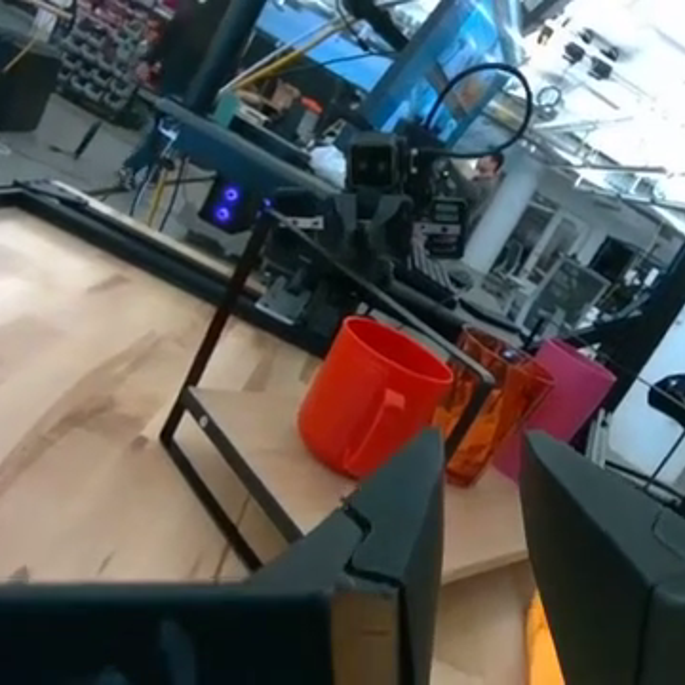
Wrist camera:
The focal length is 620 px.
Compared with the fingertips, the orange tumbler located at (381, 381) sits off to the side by 4.0 cm left.
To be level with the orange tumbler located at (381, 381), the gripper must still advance 25.9 cm.
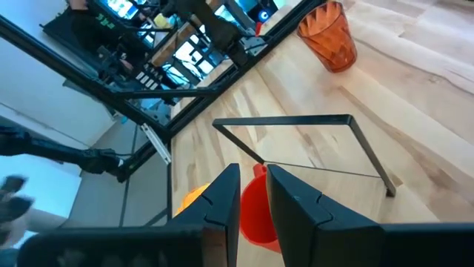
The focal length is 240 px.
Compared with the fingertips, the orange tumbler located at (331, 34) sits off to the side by 16.3 cm right.
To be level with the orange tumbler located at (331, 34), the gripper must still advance 37.6 cm.
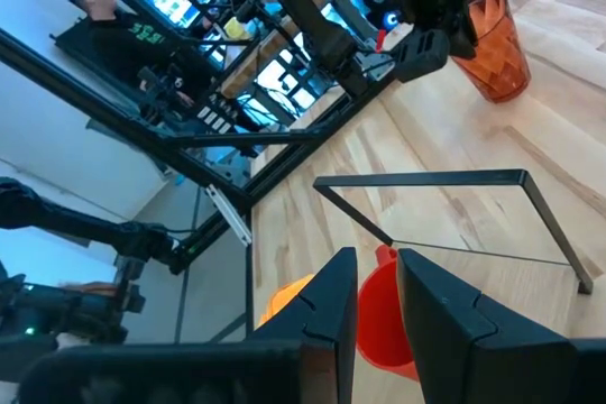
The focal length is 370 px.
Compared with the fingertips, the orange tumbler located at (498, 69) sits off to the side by 17.6 cm right.
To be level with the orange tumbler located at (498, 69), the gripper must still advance 39.4 cm.
